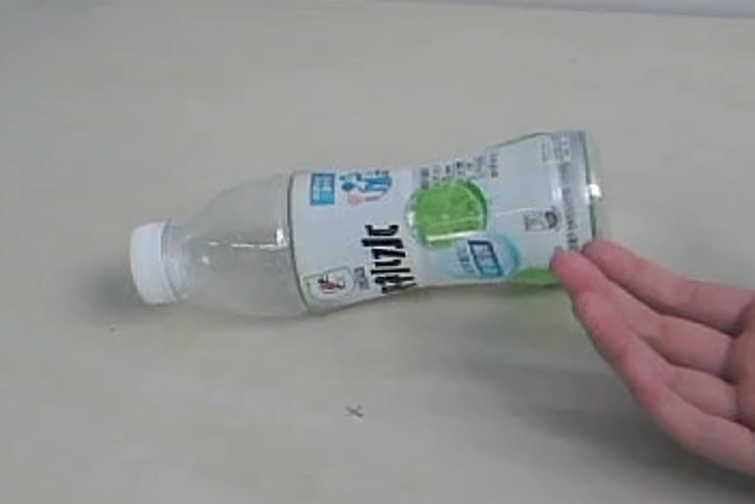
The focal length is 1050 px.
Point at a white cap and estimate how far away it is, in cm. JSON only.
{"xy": [155, 290], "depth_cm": 52.5}
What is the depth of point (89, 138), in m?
0.726
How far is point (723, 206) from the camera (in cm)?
52.7
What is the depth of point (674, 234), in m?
0.519
